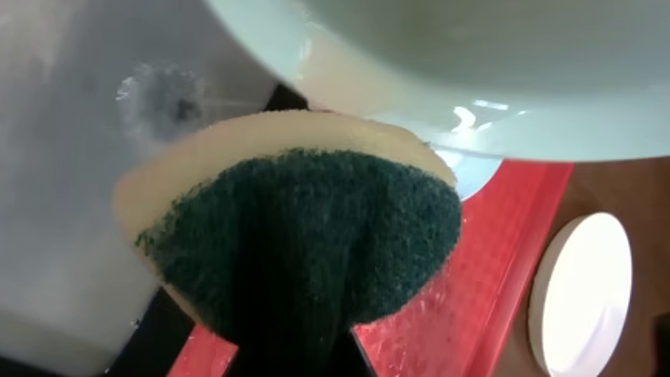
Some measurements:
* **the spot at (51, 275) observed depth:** 0.230 m
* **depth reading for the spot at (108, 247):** 0.244 m
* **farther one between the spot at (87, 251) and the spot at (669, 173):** the spot at (669, 173)
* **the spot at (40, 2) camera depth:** 0.212 m
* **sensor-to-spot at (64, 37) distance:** 0.220 m
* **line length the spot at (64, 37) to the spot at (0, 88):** 0.036 m
